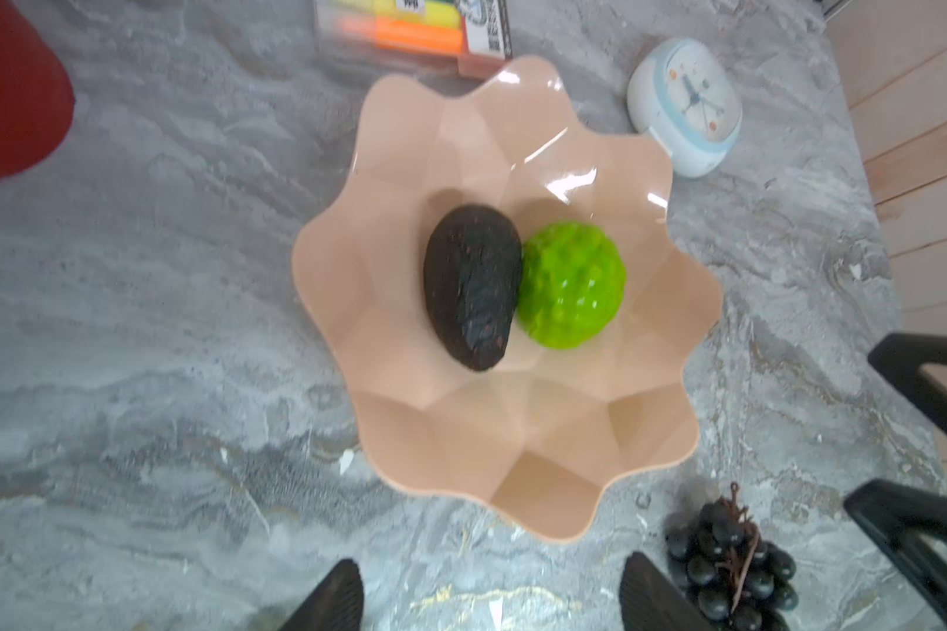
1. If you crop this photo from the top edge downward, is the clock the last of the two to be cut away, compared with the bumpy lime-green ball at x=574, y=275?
No.
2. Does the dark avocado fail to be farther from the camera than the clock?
Yes.
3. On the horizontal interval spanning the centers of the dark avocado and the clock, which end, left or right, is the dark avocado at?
Left.
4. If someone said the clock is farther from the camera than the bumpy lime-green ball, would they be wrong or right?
Right.
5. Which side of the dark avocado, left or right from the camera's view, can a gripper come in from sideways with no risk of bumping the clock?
Left.
